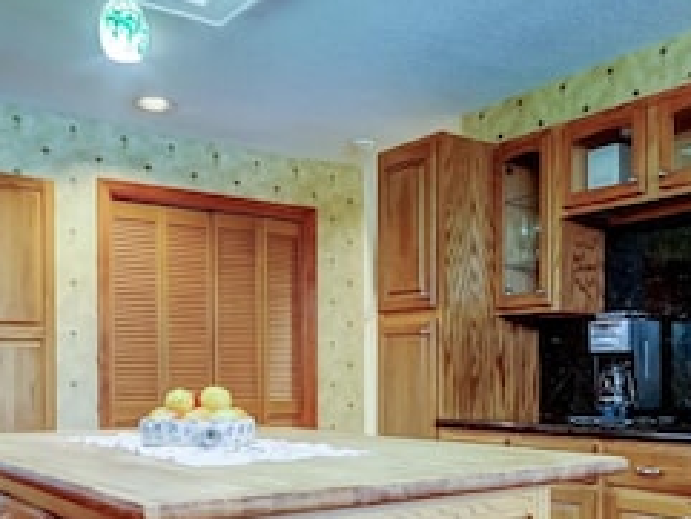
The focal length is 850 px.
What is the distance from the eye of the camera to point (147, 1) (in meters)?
2.86

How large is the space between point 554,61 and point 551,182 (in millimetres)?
485

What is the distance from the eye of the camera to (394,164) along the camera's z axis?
397 centimetres

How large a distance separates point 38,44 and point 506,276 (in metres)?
2.11

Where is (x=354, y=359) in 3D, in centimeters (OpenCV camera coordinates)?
(6, 65, 532)

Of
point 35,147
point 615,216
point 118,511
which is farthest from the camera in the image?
point 35,147

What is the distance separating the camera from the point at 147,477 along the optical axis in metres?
1.26

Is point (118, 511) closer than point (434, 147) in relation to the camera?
Yes

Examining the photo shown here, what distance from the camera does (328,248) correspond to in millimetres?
5294

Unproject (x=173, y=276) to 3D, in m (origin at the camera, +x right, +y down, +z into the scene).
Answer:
(-0.93, 0.12, 4.69)

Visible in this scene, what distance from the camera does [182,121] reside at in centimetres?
455

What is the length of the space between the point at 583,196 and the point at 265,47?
138 cm

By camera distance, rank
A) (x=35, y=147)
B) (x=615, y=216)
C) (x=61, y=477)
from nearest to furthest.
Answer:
(x=61, y=477) → (x=615, y=216) → (x=35, y=147)

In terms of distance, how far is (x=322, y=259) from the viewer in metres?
5.25

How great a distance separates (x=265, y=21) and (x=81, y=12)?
0.64 meters

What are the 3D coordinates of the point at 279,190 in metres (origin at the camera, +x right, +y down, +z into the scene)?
(-0.38, -0.38, 5.15)

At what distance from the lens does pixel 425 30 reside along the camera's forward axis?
3.27 m

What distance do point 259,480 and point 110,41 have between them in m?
1.42

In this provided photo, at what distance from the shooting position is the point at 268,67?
12.2 ft

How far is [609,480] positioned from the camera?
280 centimetres

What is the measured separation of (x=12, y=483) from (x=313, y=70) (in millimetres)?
2566

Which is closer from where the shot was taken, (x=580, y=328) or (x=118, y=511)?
(x=118, y=511)
